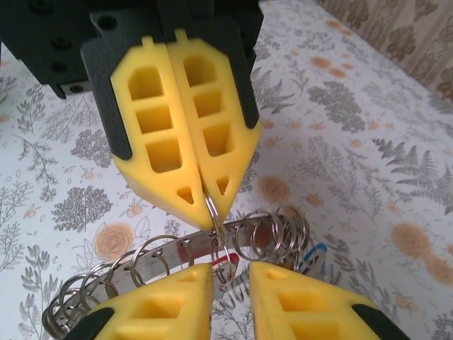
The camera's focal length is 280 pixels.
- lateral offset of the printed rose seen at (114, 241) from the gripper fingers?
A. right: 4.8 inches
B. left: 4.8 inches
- B
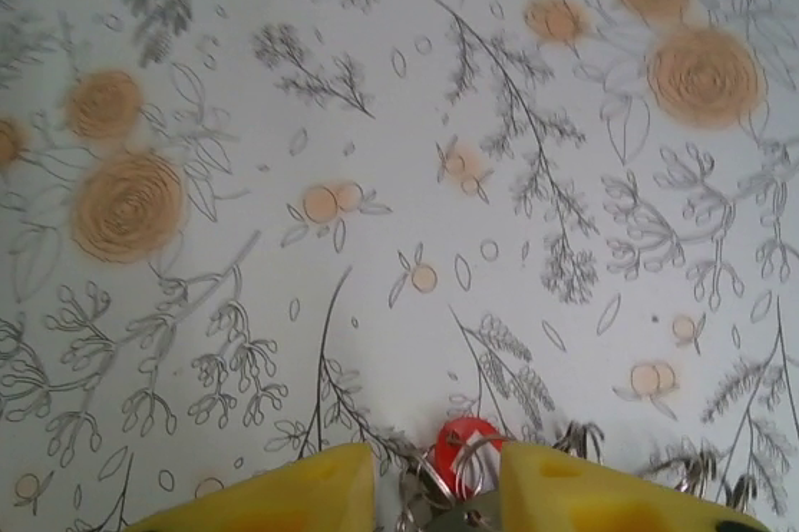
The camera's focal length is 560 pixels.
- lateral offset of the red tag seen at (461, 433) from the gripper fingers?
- right: 0.3 inches
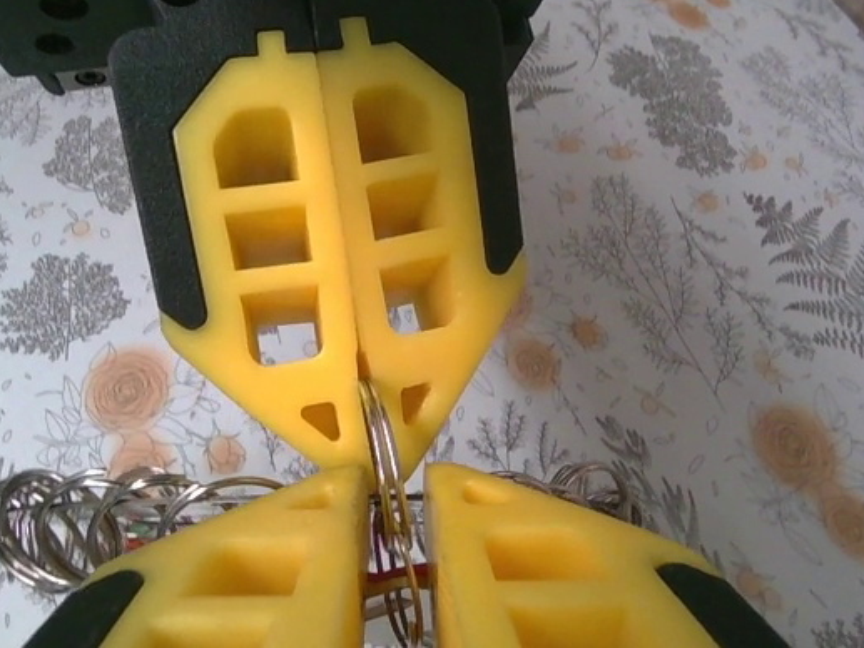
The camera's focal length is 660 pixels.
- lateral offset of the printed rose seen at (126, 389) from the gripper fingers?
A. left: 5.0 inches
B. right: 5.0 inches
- A
